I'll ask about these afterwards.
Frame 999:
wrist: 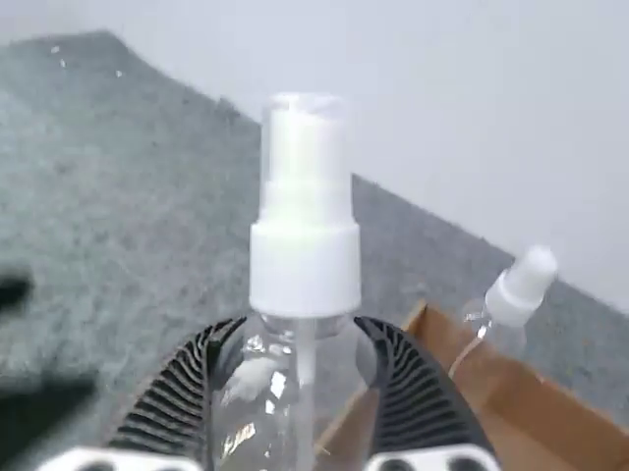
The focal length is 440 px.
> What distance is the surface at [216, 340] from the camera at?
The depth is 4.3 inches.
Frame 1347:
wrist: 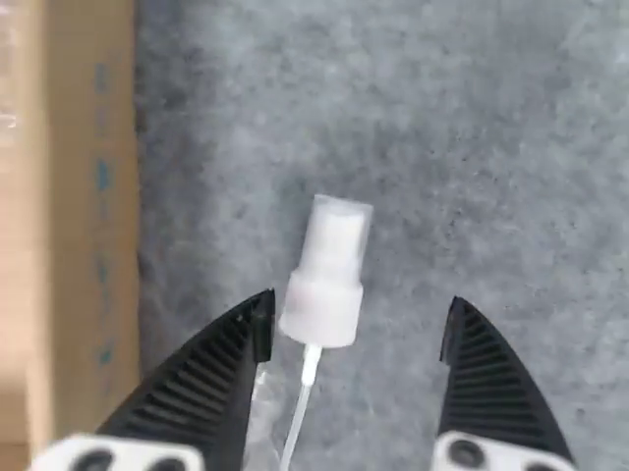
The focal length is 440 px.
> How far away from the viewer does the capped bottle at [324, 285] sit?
5.2 inches, roughly.
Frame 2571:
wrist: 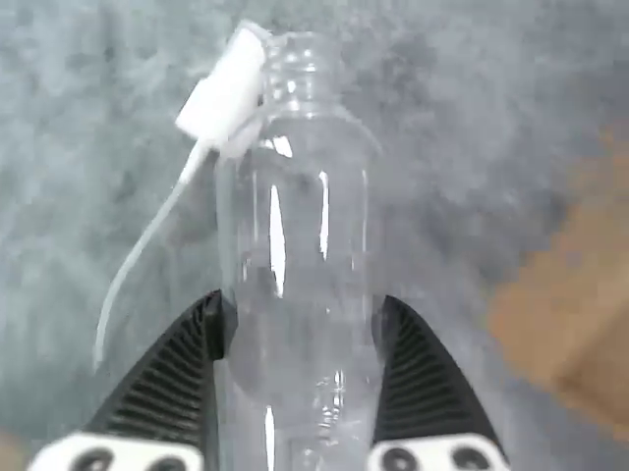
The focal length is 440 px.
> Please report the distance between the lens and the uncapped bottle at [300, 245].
Looks like 5.3 inches.
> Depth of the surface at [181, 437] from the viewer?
It's 3.3 inches away.
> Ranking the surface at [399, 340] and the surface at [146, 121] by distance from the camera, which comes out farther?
The surface at [146, 121] is the more distant one.
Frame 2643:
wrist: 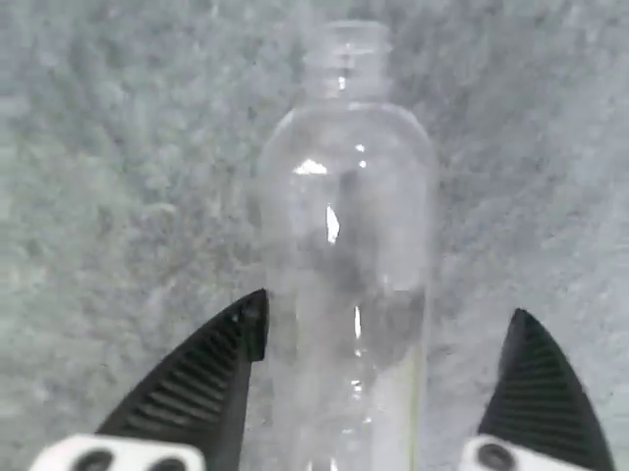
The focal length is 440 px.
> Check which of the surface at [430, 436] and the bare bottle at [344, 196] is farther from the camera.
The surface at [430, 436] lies farther out.
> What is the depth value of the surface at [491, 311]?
The camera is 5.8 inches from the surface at [491, 311].
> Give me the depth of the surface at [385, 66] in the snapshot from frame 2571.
About 6.6 inches.
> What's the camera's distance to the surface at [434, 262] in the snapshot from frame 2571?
Approximately 7.1 inches.
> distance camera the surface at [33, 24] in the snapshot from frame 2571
Maybe 6.5 inches.
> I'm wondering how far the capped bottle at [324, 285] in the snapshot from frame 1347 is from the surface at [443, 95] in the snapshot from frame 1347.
Just about 2.7 inches.
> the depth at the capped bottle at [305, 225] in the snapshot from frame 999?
Estimated at 4.0 inches.
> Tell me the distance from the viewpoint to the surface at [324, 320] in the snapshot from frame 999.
Looks like 4.1 inches.
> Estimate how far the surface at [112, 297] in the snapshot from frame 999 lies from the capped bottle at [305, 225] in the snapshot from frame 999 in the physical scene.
My estimate is 13.2 inches.
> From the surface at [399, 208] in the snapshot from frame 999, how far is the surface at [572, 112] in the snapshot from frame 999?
I'd say 8.5 inches.
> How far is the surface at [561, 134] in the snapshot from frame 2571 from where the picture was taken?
About 6.7 inches from the camera.
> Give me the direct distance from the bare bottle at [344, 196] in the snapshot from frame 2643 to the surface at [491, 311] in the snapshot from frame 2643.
It's about 2.7 inches.
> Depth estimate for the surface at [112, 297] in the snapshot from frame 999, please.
The depth is 15.0 inches.
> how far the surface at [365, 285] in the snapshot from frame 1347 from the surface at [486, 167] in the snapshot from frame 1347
It comes to 2.1 inches.
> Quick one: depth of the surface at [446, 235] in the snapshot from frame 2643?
It's 5.4 inches away.
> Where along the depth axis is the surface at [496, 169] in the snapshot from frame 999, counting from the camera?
The surface at [496, 169] in the snapshot from frame 999 sits about 20.6 inches away.
